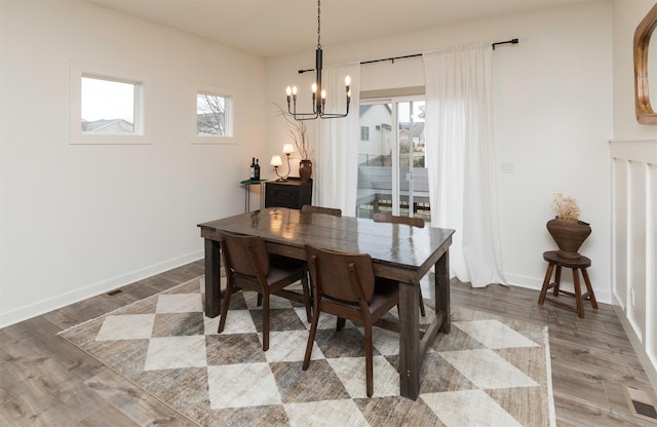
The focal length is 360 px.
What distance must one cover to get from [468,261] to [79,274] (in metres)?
3.98

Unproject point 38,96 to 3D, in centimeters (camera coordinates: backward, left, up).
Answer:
(-306, 249, 100)

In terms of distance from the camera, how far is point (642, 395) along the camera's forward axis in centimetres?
206

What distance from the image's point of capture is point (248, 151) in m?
5.30

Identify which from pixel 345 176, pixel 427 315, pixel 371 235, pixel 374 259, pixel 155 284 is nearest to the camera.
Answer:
pixel 374 259

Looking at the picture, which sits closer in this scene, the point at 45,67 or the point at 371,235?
the point at 371,235

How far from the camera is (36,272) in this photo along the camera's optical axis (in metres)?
3.16

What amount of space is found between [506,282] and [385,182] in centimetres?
187

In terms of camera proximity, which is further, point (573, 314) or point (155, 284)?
point (155, 284)

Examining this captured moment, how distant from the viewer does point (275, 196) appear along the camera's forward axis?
4938 millimetres

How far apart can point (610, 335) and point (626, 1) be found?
2576 mm

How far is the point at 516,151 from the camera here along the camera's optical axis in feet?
12.2

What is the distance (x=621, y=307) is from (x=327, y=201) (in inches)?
129

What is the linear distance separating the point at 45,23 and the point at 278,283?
3.02m

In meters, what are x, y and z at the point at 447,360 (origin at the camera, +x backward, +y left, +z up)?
(-2.41, -0.80, -1.00)

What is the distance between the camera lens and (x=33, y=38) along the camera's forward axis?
3.00 metres

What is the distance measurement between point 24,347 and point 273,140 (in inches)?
150

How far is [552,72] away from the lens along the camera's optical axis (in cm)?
349

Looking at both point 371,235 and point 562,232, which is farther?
point 562,232

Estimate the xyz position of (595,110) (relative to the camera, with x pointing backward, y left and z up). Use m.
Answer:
(-3.34, -2.51, 0.97)

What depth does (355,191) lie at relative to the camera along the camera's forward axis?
4.73m

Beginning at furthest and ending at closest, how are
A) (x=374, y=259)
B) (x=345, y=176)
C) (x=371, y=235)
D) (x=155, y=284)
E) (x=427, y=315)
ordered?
(x=345, y=176), (x=155, y=284), (x=427, y=315), (x=371, y=235), (x=374, y=259)

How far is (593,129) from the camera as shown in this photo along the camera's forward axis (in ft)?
11.0
